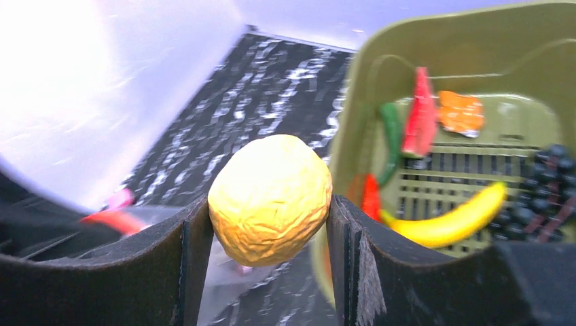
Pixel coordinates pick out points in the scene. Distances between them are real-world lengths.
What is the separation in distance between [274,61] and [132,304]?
0.706 m

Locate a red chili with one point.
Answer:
(370, 195)

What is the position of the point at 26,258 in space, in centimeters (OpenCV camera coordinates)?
(-21.3, 7.5, 23.7)

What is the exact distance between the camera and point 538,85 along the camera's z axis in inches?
15.69

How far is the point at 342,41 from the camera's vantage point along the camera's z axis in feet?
2.124

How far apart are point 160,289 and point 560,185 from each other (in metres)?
0.442

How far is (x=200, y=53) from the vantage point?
76.5 centimetres

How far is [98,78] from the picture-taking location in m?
0.608

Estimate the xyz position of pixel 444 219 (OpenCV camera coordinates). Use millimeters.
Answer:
(195, 67, 366)

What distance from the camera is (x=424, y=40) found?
0.407 metres

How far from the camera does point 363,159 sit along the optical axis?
43.0 centimetres

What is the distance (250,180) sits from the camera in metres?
0.119

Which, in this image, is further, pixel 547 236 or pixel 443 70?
pixel 443 70

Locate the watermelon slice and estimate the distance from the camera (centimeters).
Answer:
(420, 115), 41.7 centimeters

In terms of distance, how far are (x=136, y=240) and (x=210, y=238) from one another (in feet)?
0.147

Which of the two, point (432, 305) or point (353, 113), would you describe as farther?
point (353, 113)

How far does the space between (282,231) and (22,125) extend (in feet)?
2.178

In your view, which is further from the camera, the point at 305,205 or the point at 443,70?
the point at 443,70

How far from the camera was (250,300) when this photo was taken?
46.0cm
